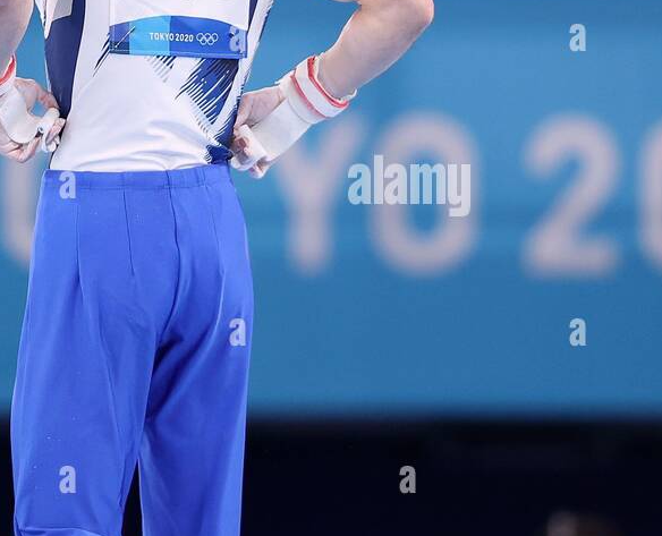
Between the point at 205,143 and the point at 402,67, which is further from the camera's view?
the point at 402,67

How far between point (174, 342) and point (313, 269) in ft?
11.7

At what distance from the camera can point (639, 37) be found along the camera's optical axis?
11.7 m

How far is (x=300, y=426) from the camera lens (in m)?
11.9

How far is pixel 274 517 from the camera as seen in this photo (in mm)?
12713

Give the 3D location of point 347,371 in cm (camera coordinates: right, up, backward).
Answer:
(4, -28, -1171)

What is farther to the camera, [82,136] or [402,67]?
[402,67]

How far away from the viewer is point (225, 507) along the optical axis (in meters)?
8.17

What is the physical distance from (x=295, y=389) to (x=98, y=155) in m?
3.75

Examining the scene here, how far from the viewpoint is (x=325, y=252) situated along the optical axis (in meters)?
11.7

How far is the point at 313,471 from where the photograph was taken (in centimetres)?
1273

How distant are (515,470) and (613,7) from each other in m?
1.62

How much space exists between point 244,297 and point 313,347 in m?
3.54

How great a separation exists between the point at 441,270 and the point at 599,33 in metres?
0.78

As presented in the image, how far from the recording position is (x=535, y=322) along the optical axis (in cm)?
1182

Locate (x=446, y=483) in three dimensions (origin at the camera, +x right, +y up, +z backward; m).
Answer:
(0.34, -0.63, -12.59)

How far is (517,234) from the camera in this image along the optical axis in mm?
11828

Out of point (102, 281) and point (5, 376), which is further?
point (5, 376)

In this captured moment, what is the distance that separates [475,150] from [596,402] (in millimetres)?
776

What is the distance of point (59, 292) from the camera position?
7898mm

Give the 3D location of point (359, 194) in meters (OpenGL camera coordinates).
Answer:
(0.08, 0.20, -11.72)
